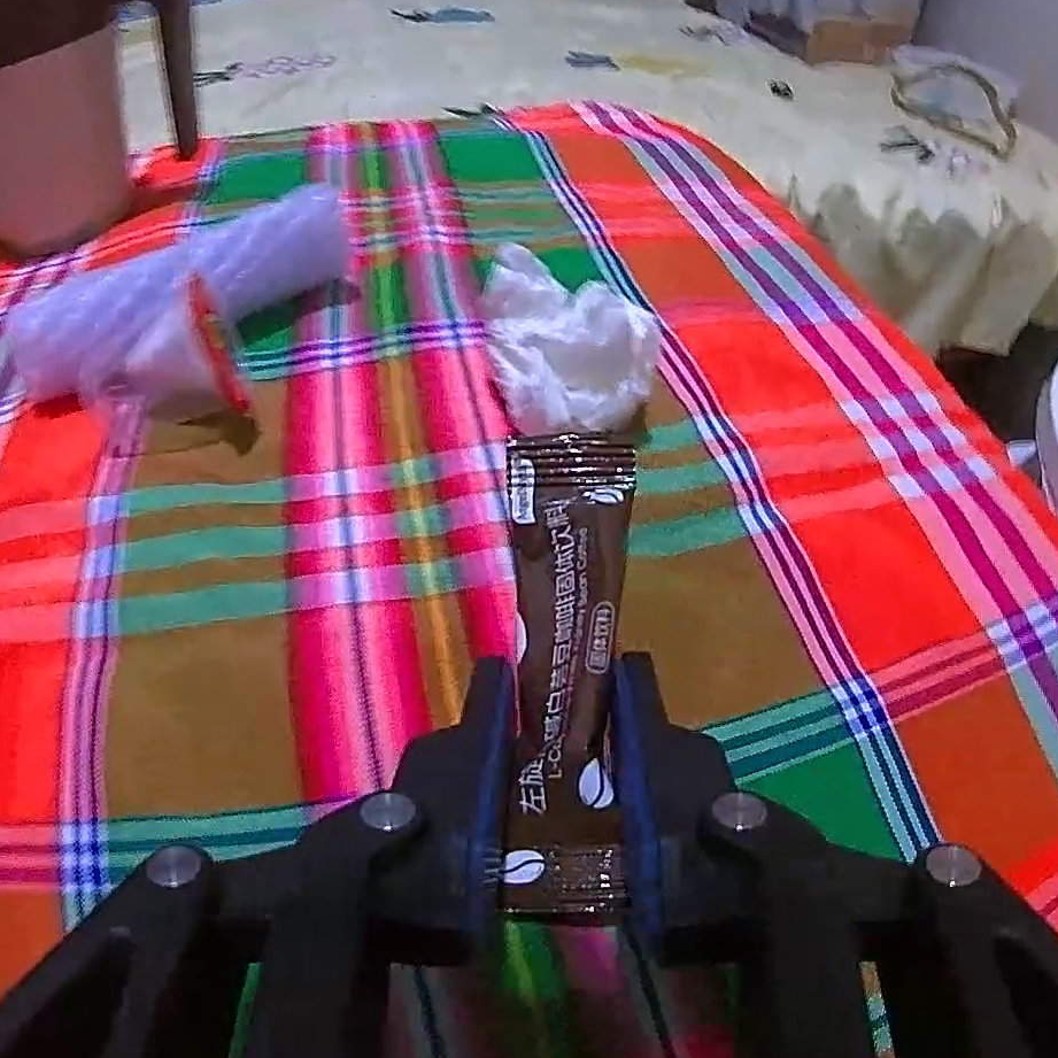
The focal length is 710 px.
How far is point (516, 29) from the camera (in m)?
0.875
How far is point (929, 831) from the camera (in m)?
0.118
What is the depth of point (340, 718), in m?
0.125
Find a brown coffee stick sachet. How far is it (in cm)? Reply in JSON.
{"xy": [569, 573], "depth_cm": 12.8}
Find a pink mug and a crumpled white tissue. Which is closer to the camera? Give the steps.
Pink mug: pixel (52, 116), depth ~ 19.8 cm
Crumpled white tissue: pixel (569, 344), depth ~ 16.0 cm
Depths: 16.0 < 19.8
Answer: crumpled white tissue
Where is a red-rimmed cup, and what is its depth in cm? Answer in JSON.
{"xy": [177, 364], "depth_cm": 16.1}
